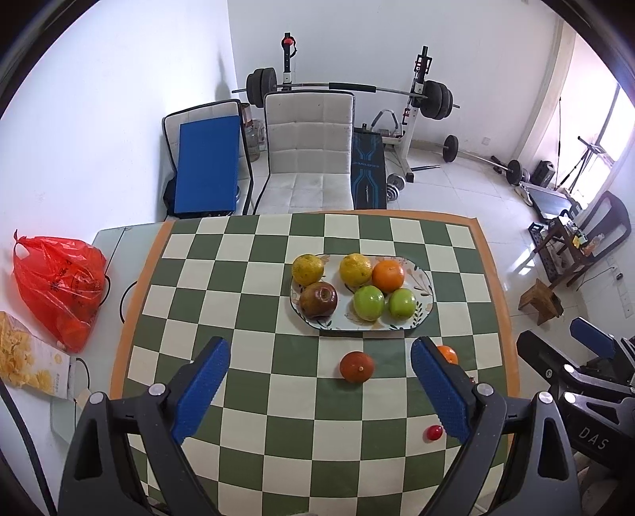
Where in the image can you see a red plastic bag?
(60, 284)

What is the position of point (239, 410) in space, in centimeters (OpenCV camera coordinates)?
(-13.8, 24.3, 35.5)

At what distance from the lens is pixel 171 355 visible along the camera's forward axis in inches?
15.63

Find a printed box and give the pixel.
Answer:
(30,367)

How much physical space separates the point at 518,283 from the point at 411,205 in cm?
100.1

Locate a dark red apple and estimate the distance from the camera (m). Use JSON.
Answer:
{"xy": [318, 300], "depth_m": 0.398}

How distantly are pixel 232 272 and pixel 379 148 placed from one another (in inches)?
65.55

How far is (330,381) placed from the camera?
1.273ft

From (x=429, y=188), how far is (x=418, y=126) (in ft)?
2.441

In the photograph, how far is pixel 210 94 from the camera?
1.214 meters

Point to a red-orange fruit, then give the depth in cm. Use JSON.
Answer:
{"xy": [356, 366], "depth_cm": 35.1}

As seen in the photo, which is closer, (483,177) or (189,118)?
(189,118)

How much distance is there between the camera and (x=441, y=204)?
5.515 ft

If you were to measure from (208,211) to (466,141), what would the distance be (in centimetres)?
252.7

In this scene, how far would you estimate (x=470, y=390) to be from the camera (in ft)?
0.227

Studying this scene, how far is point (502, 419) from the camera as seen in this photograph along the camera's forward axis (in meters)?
0.051

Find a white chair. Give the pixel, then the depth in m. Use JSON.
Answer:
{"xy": [310, 155], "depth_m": 1.074}

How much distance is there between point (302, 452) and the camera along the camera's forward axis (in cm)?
31.9

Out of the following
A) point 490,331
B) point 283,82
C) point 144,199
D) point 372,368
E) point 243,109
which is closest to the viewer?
point 372,368

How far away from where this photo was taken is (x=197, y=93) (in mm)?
1064

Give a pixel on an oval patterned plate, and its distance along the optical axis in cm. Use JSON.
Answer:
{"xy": [424, 282], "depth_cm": 46.3}

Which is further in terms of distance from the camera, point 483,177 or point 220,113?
point 483,177

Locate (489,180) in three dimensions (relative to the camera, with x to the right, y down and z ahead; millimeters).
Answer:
(1760, -920, 1949)
